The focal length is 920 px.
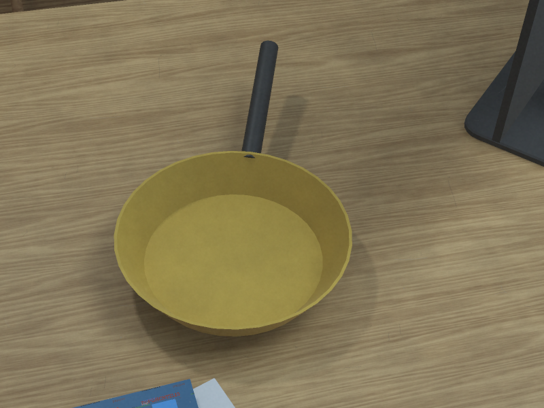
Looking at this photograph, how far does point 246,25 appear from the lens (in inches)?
49.26

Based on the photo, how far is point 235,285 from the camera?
3.073 ft

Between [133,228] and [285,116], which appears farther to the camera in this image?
[285,116]

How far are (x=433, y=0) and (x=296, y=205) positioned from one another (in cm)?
46.2

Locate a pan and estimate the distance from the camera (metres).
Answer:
(234,233), 0.985 metres

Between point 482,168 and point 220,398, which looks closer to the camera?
point 220,398

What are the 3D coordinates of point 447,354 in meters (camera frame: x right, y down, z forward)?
(0.170, 0.145, 0.891)

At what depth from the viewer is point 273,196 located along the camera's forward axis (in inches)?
40.09

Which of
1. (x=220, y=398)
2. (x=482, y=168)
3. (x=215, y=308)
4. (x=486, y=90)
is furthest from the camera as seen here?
(x=486, y=90)

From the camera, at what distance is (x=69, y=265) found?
0.954 meters

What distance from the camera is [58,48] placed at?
3.953 ft

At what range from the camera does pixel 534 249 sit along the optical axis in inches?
38.85

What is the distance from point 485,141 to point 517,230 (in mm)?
139

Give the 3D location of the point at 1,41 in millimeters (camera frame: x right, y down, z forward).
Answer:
(-356, -214, 1213)

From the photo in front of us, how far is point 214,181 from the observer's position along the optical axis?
3.342 feet

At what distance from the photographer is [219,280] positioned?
94.1 centimetres

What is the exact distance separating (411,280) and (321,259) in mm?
95

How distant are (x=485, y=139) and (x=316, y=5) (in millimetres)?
339
